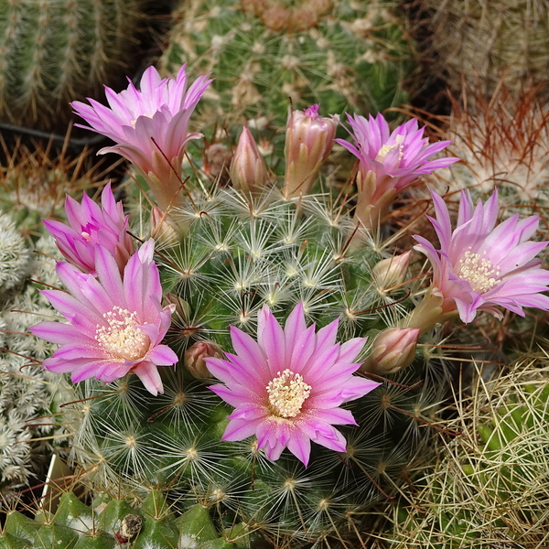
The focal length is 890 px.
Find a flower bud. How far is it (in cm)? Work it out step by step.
Pixel: (306, 148)
Edges: (295, 196), (317, 104)
Size in pixels = √((317 − 295)² + (196 − 104)²) = 95 px
True size ≈ 2.0 cm
Depth = focal length × true size / size in pixels = 890 × 2.0 / 95 = 18.7 cm
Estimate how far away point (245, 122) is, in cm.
25.7
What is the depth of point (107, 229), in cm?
17.3
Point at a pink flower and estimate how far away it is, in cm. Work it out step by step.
Pixel: (289, 385)
Edges: (210, 372), (377, 385)
Size in pixels = √((377 − 210)² + (385 − 372)²) = 168 px
True size ≈ 3.0 cm
Depth = focal length × true size / size in pixels = 890 × 3.0 / 168 = 15.9 cm
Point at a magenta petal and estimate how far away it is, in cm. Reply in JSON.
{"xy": [239, 430], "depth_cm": 15.5}
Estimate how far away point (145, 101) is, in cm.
18.9
